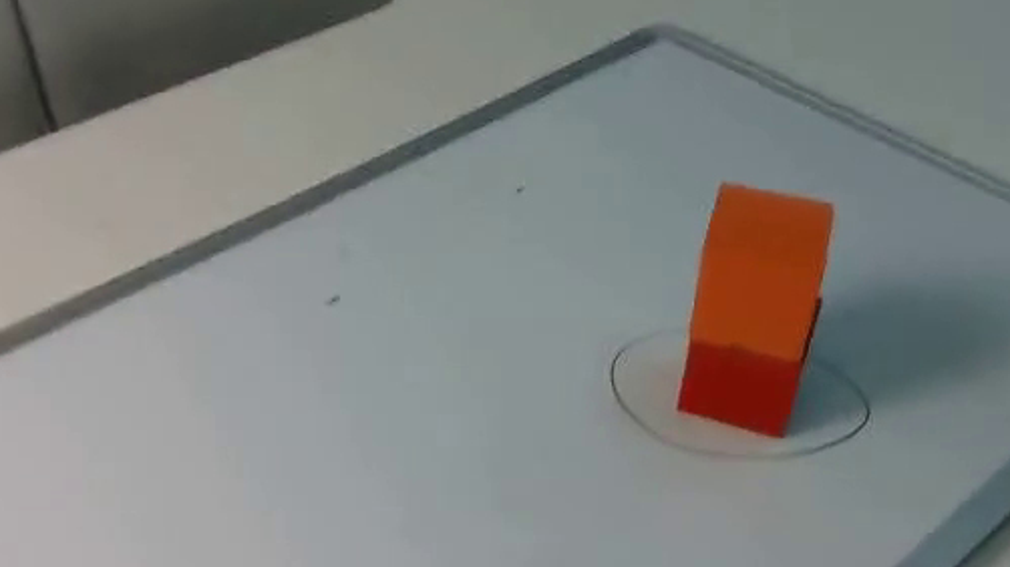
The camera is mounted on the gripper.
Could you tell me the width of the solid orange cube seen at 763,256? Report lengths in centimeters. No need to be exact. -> 5 cm
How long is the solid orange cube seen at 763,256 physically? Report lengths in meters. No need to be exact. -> 0.11 m
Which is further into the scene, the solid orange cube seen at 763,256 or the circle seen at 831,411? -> the circle
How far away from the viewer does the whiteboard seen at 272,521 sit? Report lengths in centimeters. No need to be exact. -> 51 cm
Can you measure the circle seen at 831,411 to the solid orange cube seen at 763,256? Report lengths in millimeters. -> 109 mm
